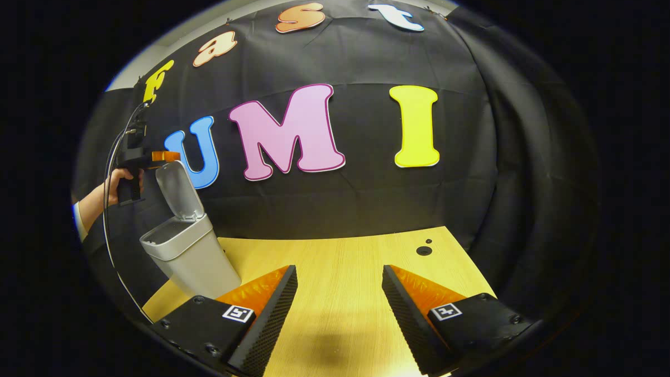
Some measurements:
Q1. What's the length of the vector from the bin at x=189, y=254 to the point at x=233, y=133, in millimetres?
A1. 467 mm

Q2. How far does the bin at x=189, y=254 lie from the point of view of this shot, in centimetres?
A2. 31.5 cm

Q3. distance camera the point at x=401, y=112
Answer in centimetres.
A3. 50.0 cm

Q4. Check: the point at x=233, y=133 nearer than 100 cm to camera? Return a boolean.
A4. true

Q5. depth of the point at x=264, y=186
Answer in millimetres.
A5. 613 mm

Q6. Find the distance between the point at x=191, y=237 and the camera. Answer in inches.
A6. 13.4 in

